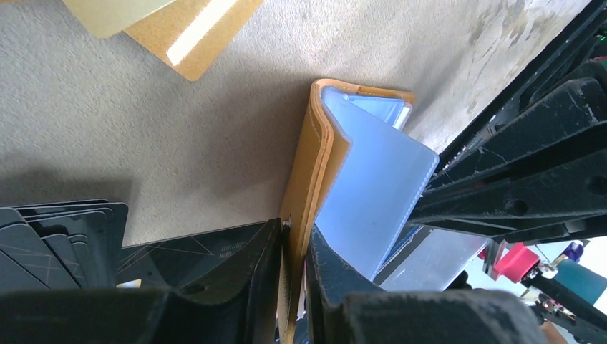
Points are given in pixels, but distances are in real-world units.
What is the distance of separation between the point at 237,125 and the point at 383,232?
0.279 ft

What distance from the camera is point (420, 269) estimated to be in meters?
0.476

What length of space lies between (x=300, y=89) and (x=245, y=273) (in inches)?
3.73

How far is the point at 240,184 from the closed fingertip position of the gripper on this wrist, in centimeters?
3.5

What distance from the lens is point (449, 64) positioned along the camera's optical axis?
21.4cm

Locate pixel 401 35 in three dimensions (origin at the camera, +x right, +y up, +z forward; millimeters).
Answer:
(51, 77, 168)

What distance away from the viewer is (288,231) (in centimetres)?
13.2

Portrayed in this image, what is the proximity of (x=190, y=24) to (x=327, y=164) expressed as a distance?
0.061 metres

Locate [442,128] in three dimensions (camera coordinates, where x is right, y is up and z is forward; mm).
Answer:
(115, 40, 265)

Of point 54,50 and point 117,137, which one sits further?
point 117,137

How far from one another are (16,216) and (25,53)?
46 mm

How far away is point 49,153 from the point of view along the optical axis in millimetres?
99

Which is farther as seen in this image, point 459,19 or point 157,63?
point 459,19

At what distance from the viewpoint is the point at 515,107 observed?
0.327m

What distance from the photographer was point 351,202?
0.153 meters

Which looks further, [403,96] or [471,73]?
[471,73]

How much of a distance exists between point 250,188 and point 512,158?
0.131 metres

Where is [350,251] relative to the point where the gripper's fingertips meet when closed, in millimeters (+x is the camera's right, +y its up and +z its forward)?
(29, -14, 3)

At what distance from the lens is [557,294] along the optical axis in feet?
2.942

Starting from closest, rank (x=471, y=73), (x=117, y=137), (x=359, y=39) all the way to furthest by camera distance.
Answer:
1. (x=117, y=137)
2. (x=359, y=39)
3. (x=471, y=73)

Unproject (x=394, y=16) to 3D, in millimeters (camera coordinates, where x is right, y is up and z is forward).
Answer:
(44, 81, 157)

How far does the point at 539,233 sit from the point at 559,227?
0.045ft

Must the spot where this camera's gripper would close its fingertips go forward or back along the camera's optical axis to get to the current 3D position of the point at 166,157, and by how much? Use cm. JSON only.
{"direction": "back", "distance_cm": 2.3}

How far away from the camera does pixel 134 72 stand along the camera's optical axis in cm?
10.1

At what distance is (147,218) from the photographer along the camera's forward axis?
5.36 inches

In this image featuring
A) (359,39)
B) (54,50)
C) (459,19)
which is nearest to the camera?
(54,50)

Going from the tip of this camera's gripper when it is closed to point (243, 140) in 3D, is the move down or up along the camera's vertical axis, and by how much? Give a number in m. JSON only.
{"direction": "up", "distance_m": 0.040}
